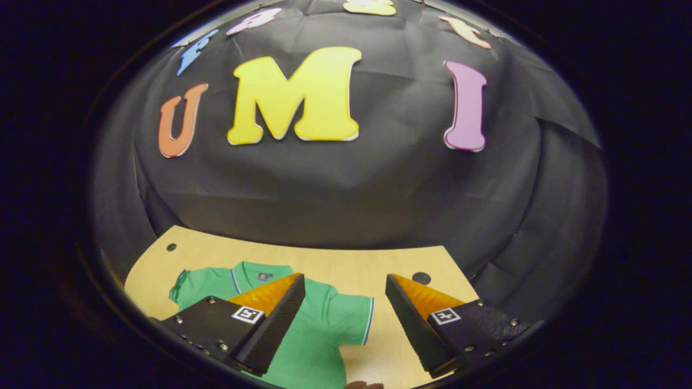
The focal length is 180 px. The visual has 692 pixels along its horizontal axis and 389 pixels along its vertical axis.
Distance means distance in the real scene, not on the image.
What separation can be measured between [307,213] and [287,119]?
0.280 m

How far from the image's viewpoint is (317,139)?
38.1 cm

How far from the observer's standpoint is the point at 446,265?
0.426 meters

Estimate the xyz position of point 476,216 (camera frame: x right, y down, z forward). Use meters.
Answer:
(0.418, 0.067, 0.454)

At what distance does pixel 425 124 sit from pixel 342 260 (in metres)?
0.461

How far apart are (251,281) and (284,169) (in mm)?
335

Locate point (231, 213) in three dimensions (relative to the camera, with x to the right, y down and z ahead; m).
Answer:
(-0.367, 0.055, 0.457)

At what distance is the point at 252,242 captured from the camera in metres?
0.502

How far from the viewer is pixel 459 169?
1.300 ft

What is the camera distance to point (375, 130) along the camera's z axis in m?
0.371

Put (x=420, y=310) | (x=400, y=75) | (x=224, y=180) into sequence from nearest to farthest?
(x=420, y=310) → (x=400, y=75) → (x=224, y=180)

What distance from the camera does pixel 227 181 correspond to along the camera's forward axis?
16.26 inches

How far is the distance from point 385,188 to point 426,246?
11.32 inches

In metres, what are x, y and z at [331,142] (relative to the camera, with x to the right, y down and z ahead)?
(-0.039, -0.146, 0.386)

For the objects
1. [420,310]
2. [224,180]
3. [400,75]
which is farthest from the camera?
[224,180]

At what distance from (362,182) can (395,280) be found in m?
0.315

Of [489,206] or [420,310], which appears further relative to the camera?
[489,206]

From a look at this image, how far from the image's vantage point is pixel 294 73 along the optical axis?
1.022 ft

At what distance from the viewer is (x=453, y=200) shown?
0.437 meters

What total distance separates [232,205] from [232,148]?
0.192m

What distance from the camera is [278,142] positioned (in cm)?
38.2

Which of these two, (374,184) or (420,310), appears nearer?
(420,310)
